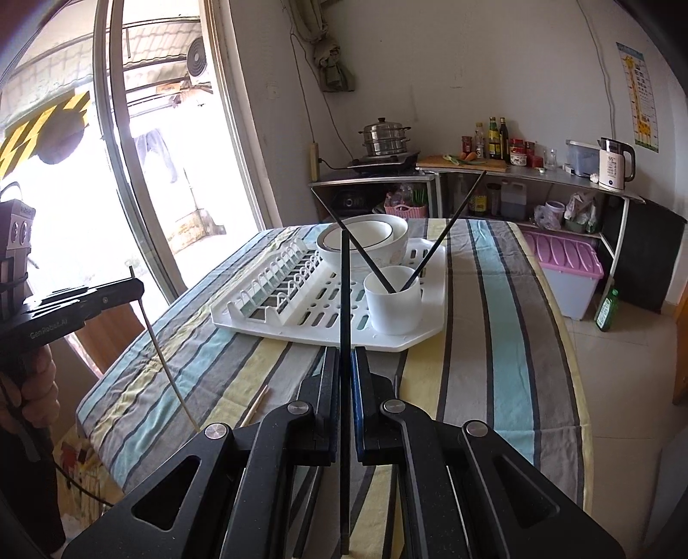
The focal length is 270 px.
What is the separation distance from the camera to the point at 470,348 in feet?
0.936

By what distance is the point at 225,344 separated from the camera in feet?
1.239

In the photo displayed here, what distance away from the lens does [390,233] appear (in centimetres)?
40.9

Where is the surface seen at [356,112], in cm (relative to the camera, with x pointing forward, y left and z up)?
(150.2, -9.7, 119.2)

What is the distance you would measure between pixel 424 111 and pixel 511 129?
0.539 meters

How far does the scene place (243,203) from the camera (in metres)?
1.389

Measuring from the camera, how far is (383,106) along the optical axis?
140.1 centimetres

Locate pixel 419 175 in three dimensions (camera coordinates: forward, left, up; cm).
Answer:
(113.9, -36.5, 53.5)

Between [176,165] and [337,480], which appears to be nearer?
[337,480]

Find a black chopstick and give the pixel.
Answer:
(345,293)

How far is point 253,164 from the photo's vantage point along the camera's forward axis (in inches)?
48.37

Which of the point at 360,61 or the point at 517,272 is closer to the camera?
the point at 517,272

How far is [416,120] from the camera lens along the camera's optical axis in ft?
4.463

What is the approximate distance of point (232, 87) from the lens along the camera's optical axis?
977 millimetres

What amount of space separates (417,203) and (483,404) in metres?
1.209

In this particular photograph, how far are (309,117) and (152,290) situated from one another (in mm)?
1279

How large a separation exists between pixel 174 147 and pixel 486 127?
2908 mm

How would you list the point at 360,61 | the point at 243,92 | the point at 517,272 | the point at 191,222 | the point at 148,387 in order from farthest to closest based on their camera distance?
the point at 191,222 → the point at 360,61 → the point at 243,92 → the point at 517,272 → the point at 148,387
